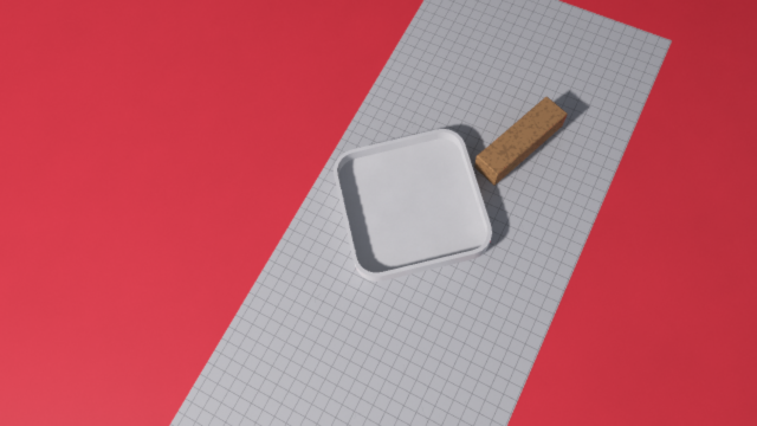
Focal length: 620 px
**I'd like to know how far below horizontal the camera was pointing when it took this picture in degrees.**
Approx. 69°

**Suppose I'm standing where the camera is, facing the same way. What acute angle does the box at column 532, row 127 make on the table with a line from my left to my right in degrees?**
Approx. 41°

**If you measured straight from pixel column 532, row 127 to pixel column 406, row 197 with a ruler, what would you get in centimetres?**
Approx. 11.1 centimeters

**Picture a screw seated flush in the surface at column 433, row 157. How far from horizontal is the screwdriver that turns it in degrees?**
Approx. 90°

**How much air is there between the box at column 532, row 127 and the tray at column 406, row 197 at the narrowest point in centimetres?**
Approx. 0.4 centimeters

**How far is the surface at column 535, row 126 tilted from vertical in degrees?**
Approx. 90°

